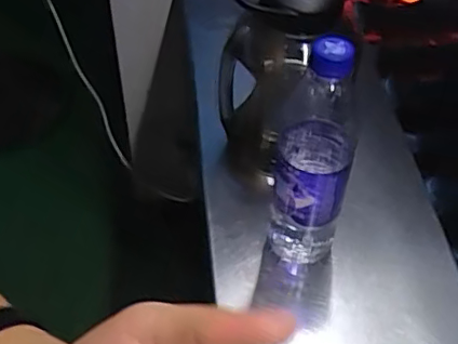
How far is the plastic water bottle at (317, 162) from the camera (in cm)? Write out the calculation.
Edges: (330, 35), (300, 263)
Actual size ≈ 19.7 cm
Apparent size = √((330 − 300)² + (263 − 35)²) = 230 px
Focal length ≈ 620 px
Distance from the camera = focal length × actual size ÷ apparent size = 620 × 19.7 ÷ 230 = 53.1 cm
